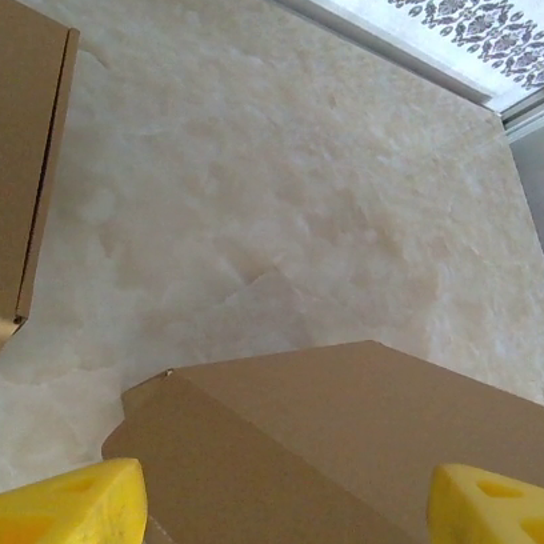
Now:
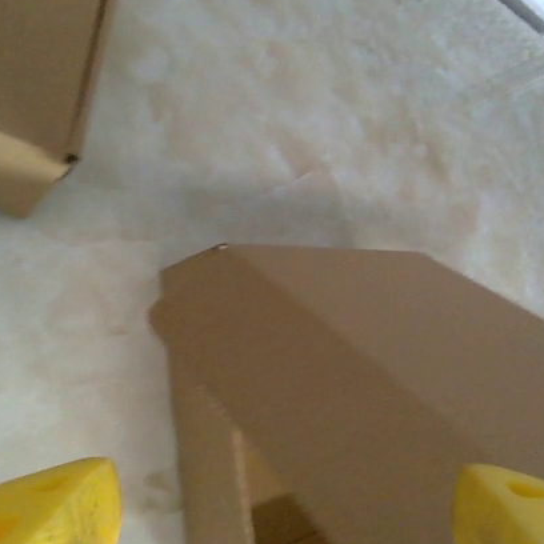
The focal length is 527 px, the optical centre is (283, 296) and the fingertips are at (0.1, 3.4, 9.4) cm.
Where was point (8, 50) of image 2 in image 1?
out of view
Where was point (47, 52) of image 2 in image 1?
out of view
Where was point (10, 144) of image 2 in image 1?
out of view
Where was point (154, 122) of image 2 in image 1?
[106, 256]
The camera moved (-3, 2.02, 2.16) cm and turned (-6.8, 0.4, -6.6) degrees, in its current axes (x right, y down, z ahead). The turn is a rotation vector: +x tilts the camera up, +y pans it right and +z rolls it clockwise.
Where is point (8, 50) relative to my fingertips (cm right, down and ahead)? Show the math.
Same point in image 1: out of view, so can't triangulate
Depth ≈ 16.7 cm
Right of the camera = (x - centre x) * depth / focal length = (8 - 283) * 16.7 / 527 = -8.7 cm
Down from the camera = (y - centre y) * depth / focal length = (50 - 296) * 16.7 / 527 = -7.8 cm
Offset = (right, down, depth) - fingertips = (-8.7, -7.8, 16.7) - (0.1, 3.4, 9.4) = (-8.8, -11.2, 7.3) cm
Between the fingers? no
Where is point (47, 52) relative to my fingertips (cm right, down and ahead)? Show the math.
Same point in image 1: out of view, so can't triangulate
Depth ≈ 17.6 cm
Right of the camera ≈ -8.0 cm
Down from the camera ≈ -8.3 cm
Offset = (right, down, depth) - fingertips = (-8.0, -8.3, 17.6) - (0.1, 3.4, 9.4) = (-8.1, -11.7, 8.2) cm
Between the fingers? no
